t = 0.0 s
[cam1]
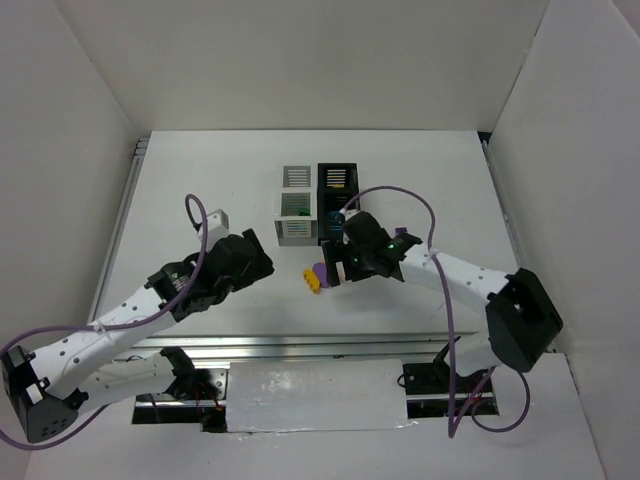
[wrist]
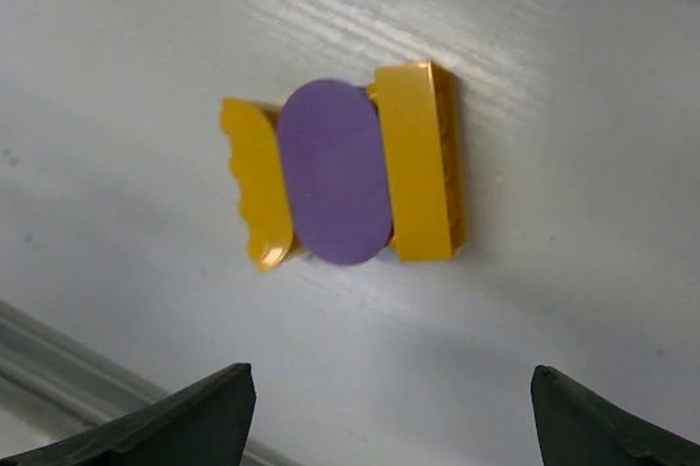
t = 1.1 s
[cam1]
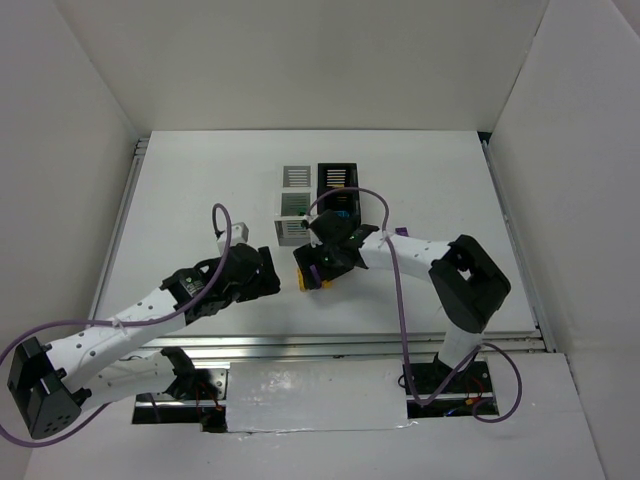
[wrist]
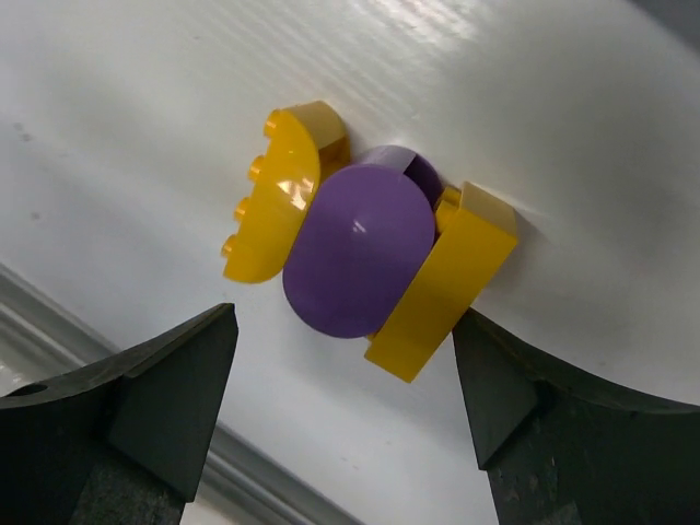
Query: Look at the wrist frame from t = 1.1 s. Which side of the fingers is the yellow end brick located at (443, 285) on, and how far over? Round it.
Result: 3 centimeters to the right
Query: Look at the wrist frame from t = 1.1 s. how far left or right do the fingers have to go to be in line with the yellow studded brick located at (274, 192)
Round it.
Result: 2 centimeters to the left
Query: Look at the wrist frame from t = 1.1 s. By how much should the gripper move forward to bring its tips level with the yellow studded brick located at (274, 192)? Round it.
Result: 2 centimeters
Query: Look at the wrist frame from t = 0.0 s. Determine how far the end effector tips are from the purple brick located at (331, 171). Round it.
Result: 8 centimeters
